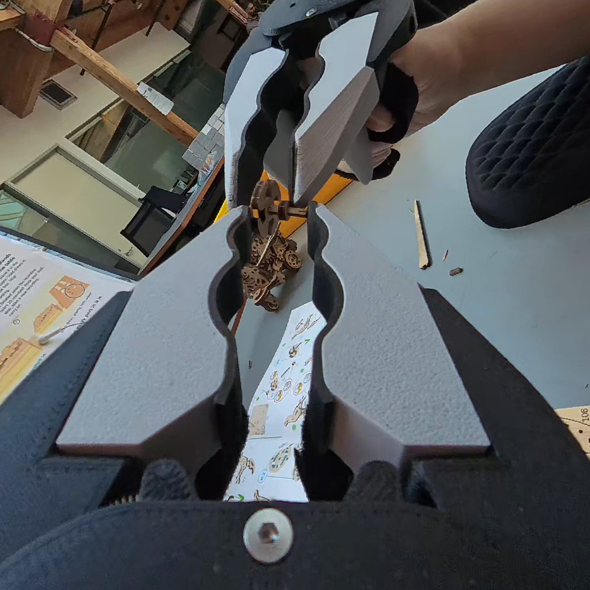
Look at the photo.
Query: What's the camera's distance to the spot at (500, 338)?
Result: 24.3 centimetres or so.
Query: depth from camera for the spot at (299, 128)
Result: Approximately 14.9 centimetres.
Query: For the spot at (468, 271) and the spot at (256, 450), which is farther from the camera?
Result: It's the spot at (256, 450).
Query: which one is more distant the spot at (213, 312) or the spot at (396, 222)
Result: the spot at (396, 222)
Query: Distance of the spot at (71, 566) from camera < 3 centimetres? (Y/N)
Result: N.
